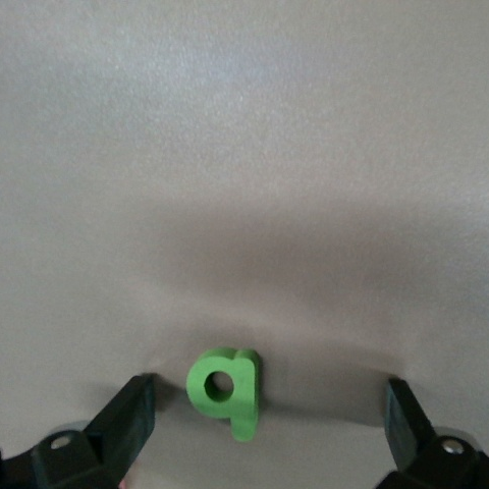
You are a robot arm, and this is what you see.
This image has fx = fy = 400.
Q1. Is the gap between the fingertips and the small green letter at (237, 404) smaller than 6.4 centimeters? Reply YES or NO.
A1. YES

